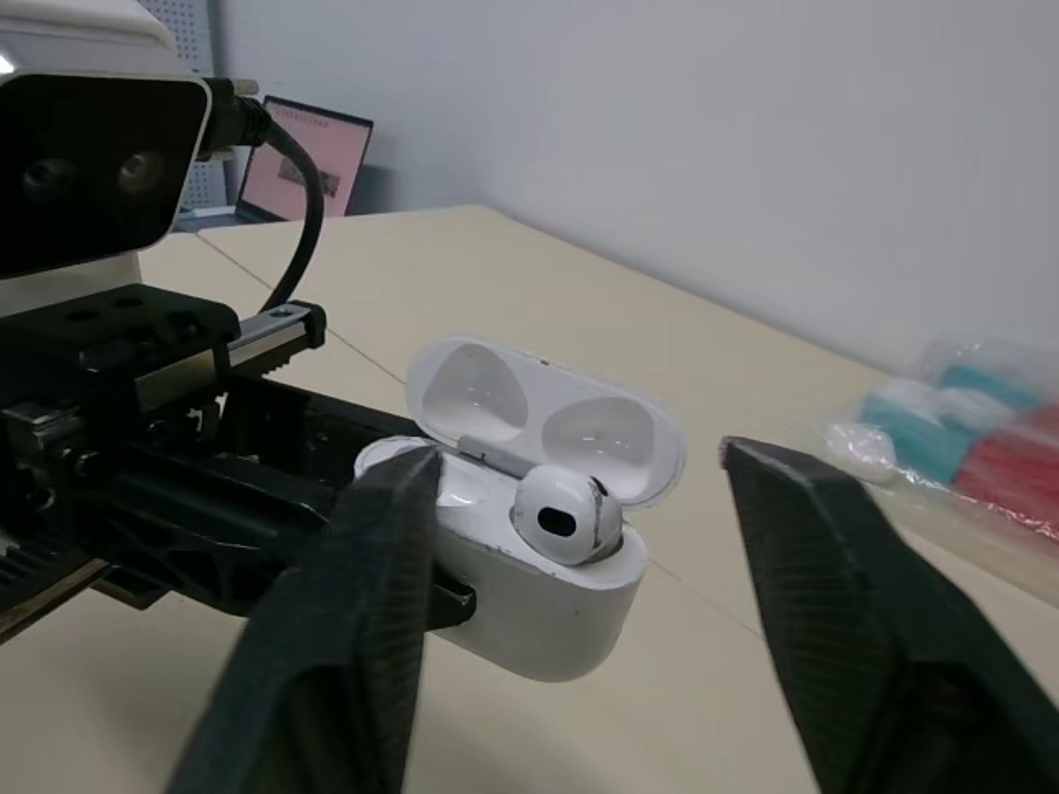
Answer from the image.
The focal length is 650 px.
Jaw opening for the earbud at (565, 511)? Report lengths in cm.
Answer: The earbud at (565, 511) has a width of 1.8 cm.
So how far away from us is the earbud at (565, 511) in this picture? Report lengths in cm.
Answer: From the lens, the earbud at (565, 511) is about 9.9 cm away.
